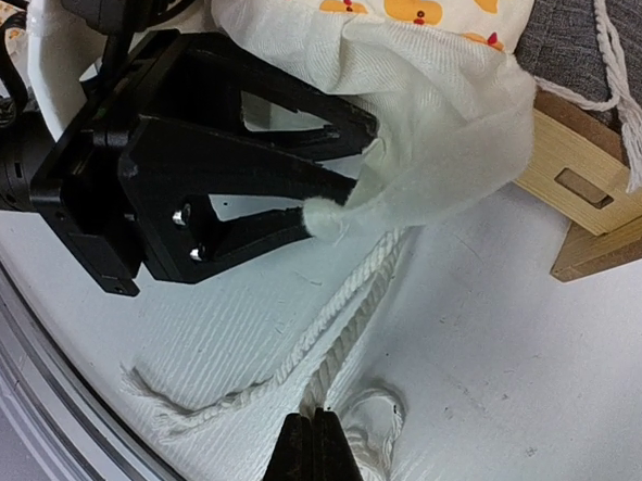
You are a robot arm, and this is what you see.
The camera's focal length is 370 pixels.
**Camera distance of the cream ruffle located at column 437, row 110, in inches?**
3.8 inches.

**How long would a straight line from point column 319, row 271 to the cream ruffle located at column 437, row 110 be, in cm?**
They're about 11.9 centimetres apart.

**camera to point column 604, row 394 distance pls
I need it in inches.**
5.9 inches or so.

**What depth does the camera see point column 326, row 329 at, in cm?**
19.1 centimetres or so.

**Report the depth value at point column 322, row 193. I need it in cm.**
The depth is 11.3 centimetres.

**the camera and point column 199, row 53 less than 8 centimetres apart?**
no

